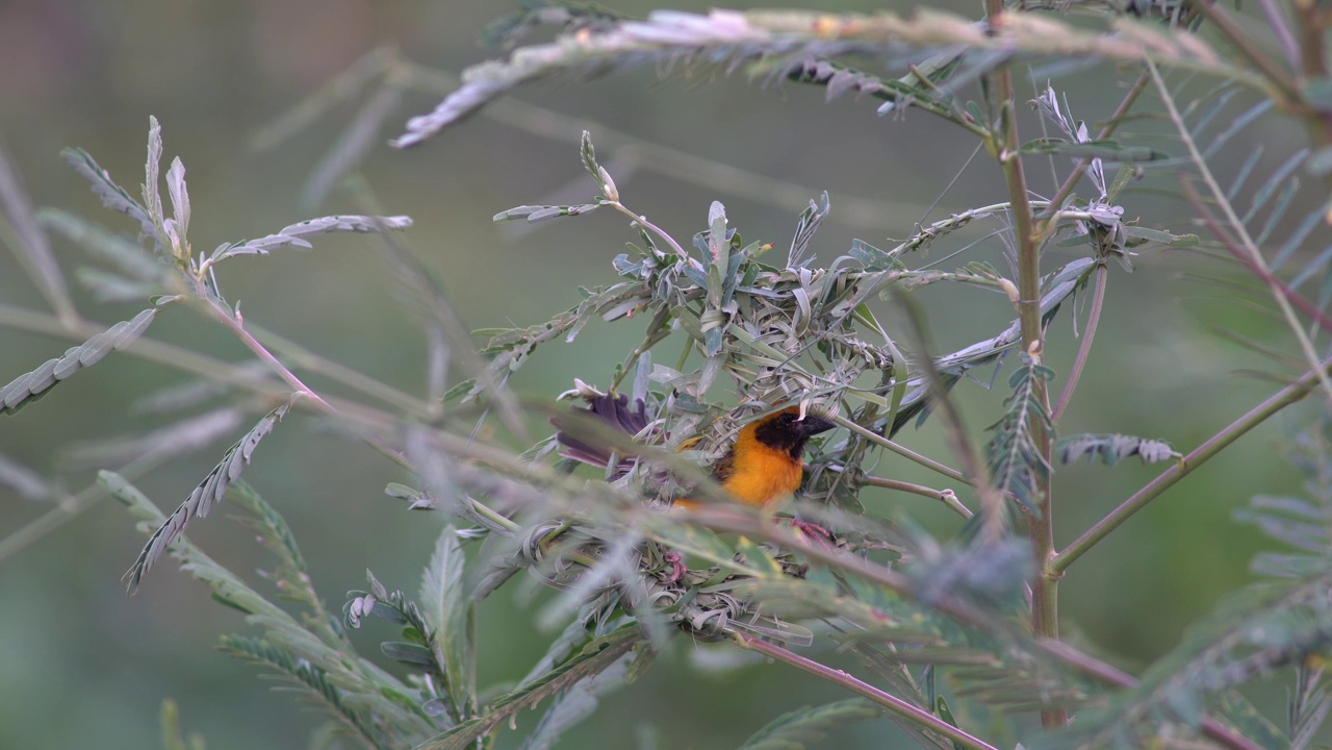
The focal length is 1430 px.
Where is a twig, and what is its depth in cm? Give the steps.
Pixel: (1085, 341)
Opposite edges: (1056, 423), (1104, 260)
Span in the image = sqrt((1104 - 1056)**2 + (423 - 260)**2) = 170 px
Physical span ~ 6.6 cm
Depth = focal length * physical span / span in the image = 1430 * 6.6 / 170 = 55.5 cm
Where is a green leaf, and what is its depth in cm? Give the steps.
Pixel: (307, 231)
Opposite edges: (208, 257), (410, 218)
Span in the image = sqrt((410 - 208)**2 + (257 - 218)**2) = 206 px
Physical span ~ 8.2 cm
Depth = focal length * physical span / span in the image = 1430 * 8.2 / 206 = 56.9 cm
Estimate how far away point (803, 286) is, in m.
0.596
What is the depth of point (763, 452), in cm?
84.7
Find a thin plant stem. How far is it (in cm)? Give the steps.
Pixel: (647, 151)
Opposite edges: (391, 75), (884, 223)
Span in the image = sqrt((884 - 391)**2 + (223 - 75)**2) = 515 px
Physical span ~ 27.6 cm
Depth = focal length * physical span / span in the image = 1430 * 27.6 / 515 = 76.6 cm
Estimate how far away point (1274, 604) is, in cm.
39.8
